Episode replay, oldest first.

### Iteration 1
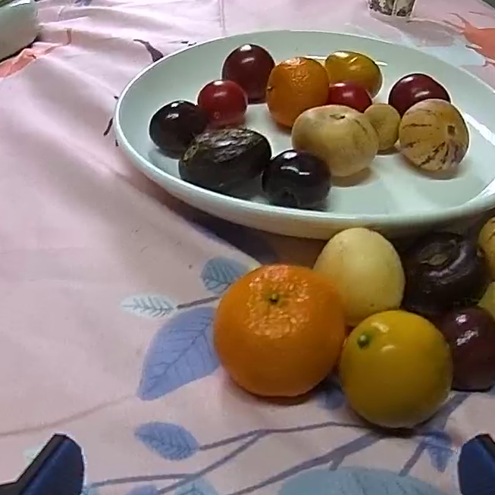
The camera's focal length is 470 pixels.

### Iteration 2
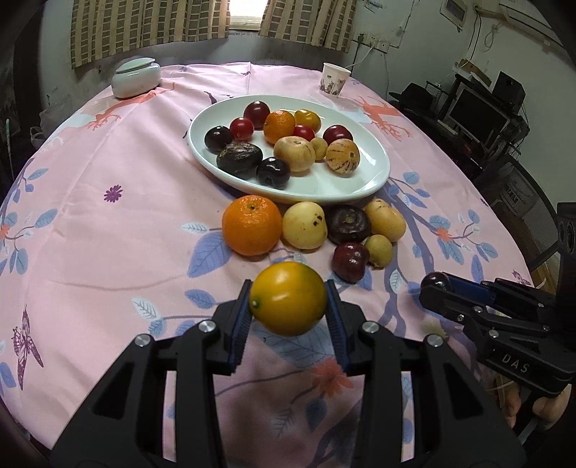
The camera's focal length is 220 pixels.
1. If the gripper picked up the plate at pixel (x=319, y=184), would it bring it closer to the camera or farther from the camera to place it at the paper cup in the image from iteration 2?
farther
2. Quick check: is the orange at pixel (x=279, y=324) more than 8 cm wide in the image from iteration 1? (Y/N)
N.
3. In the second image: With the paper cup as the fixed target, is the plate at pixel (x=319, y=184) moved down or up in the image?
up
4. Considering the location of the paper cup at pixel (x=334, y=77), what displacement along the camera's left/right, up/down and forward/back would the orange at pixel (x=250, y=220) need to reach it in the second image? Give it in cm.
14.0 to the right / 36.2 up / 28.6 forward
